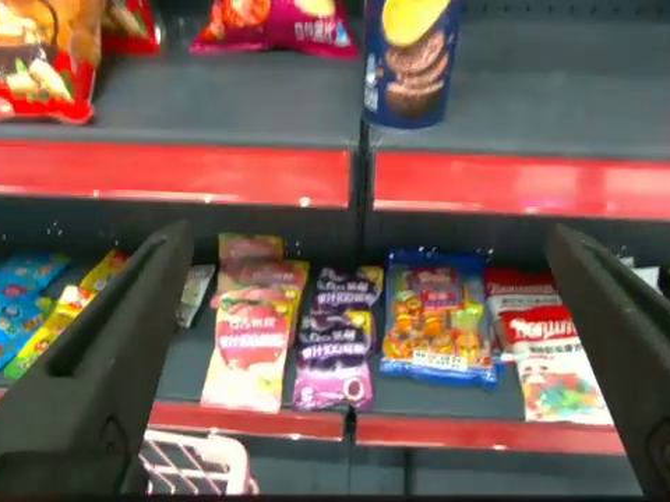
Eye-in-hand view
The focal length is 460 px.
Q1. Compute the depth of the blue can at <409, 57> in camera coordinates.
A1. I'd estimate 11.9 in.

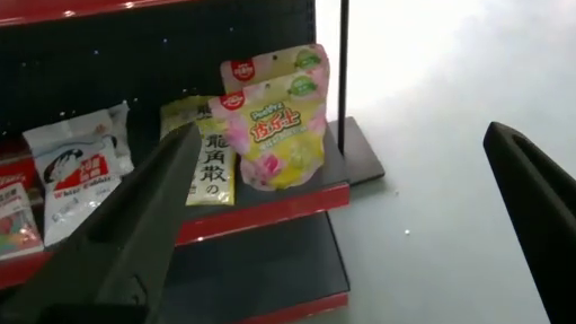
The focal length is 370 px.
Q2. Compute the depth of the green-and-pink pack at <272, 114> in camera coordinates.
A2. I'd estimate 22.3 in.

